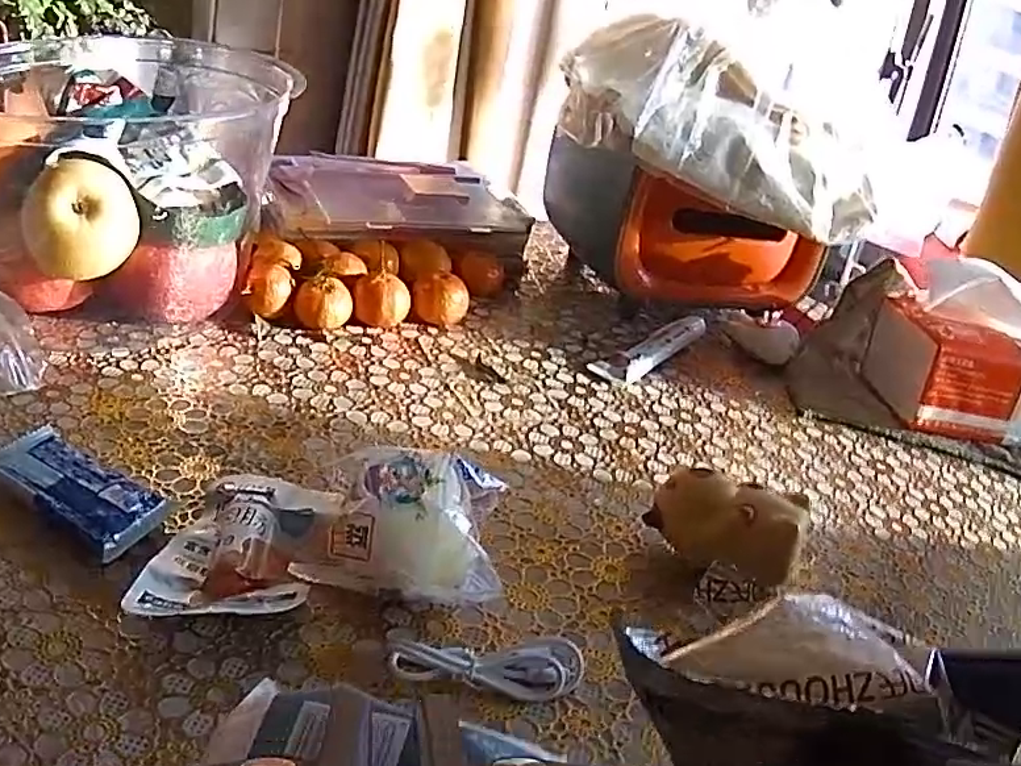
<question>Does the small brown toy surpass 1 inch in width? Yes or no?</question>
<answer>yes</answer>
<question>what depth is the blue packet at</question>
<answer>~16.4 inches</answer>
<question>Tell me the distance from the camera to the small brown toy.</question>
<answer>~17.1 inches</answer>
